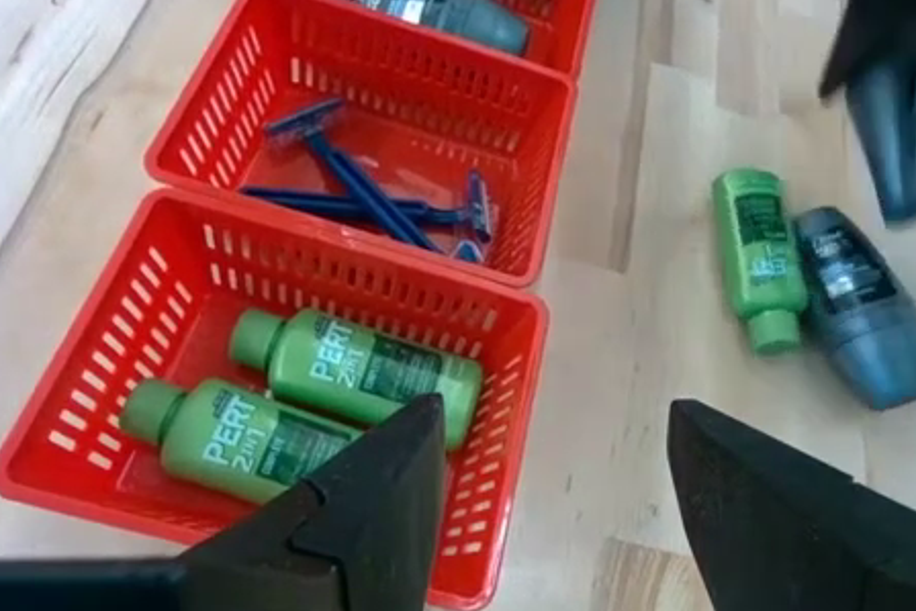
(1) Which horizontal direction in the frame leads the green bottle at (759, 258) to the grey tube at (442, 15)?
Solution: left
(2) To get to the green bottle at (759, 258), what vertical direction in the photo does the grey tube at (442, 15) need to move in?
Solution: down
